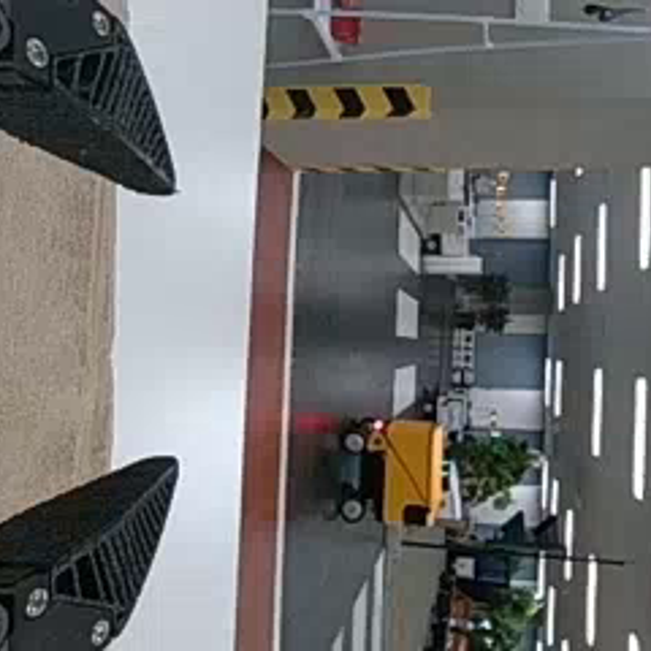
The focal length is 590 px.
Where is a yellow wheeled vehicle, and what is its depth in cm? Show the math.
Location: (400, 448)
Opposite edges: (391, 521), (395, 420)
Span in pixels = √((395 − 391)² + (521 − 420)²) = 101 px
Physical span ≈ 71.2 cm
Depth = focal length × physical span ÷ span in pixels = 590 × 71.2 ÷ 101 = 415.9 cm
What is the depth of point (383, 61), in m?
2.159
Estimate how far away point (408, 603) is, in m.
7.691
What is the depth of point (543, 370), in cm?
1194.4
